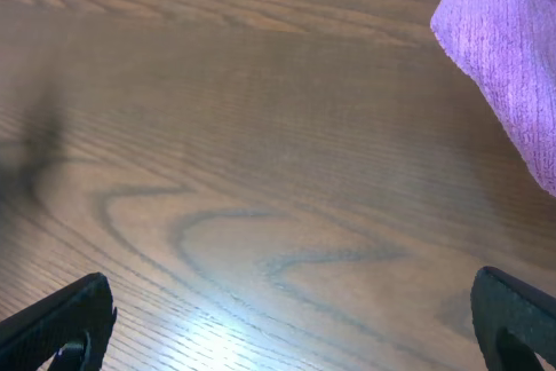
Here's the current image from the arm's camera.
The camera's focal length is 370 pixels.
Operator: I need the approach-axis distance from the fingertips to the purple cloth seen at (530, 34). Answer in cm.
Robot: 18.9 cm
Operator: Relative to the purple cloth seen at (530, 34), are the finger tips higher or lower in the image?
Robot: lower
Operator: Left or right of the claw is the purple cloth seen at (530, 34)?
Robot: right
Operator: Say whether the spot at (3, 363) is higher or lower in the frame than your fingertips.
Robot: lower
